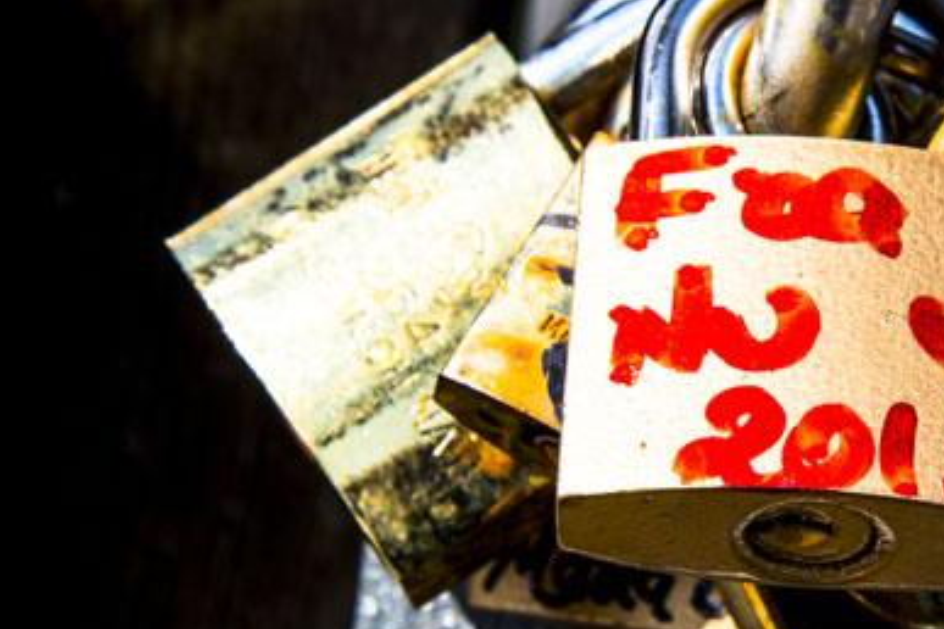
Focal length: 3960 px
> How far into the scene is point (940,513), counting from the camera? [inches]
roughly 10.9 inches
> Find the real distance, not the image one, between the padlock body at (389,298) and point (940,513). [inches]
roughly 2.5 inches
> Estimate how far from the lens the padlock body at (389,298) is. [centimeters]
roughly 32.1 centimeters
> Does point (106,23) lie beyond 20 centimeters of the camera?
yes
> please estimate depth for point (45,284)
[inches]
roughly 15.9 inches
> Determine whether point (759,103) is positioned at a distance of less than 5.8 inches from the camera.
no
